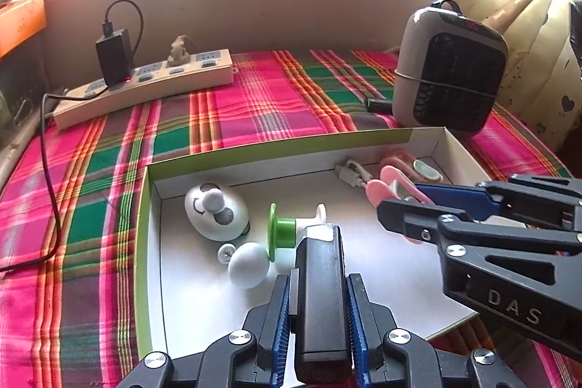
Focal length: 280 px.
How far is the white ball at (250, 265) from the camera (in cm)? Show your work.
True span ~ 2.1 cm
Opposite edges: (228, 265), (269, 265)
Apparent span = 269 - 228 = 41 px
Distance from the camera = focal length * true span / apparent span = 280 * 2.1 / 41 = 14.3 cm
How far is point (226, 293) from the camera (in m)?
0.147
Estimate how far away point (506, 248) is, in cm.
8.9
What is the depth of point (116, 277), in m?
0.144
